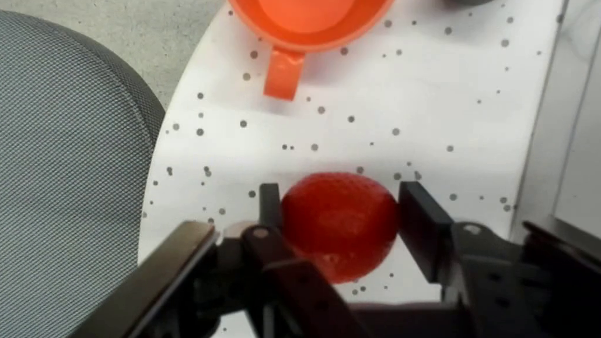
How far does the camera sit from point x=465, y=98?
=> Measured from the camera, point x=465, y=98 is 18.2 cm away.
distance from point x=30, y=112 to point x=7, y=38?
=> The real-world distance between point x=30, y=112 and point x=7, y=38 is approximately 5.1 cm.
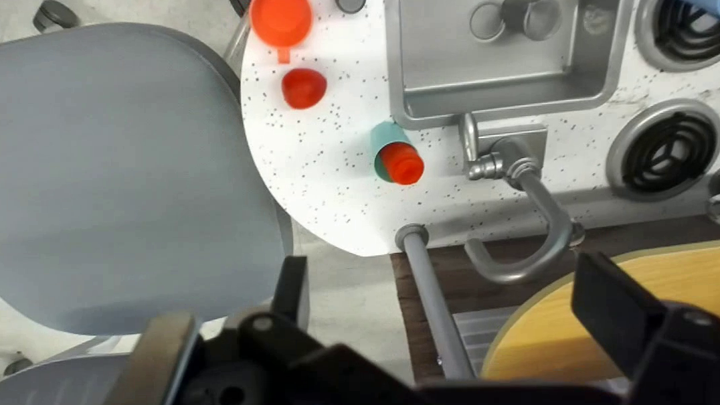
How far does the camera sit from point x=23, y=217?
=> Measured from the camera, point x=23, y=217 is 66.4 cm away.
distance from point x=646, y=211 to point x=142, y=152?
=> The real-world distance between point x=646, y=211 and point x=142, y=152 is approximately 65.5 cm.
